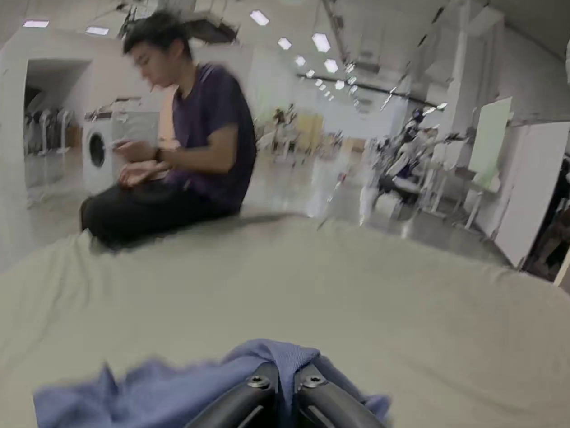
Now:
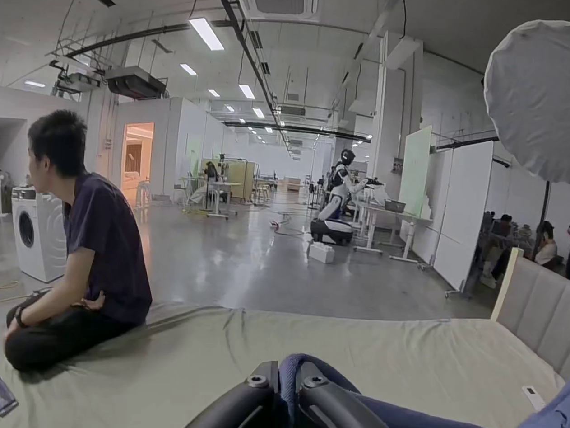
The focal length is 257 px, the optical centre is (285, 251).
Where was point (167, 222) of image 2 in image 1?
hidden
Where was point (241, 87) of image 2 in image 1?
[315, 39]
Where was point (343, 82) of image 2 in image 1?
[420, 45]
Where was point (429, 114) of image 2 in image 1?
[506, 90]
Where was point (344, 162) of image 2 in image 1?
[416, 119]
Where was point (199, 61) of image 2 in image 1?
[272, 9]
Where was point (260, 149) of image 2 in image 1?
[328, 105]
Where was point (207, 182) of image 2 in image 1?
[276, 128]
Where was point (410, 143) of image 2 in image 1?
[485, 114]
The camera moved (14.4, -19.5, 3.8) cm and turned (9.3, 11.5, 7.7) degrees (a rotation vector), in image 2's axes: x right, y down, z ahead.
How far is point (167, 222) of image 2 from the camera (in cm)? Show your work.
In image 1: hidden, so can't triangulate
Depth ≈ 446.8 cm
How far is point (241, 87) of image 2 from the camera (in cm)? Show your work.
In image 1: (315, 39)
Lens distortion: too large to triangulate
Depth ≈ 622.2 cm
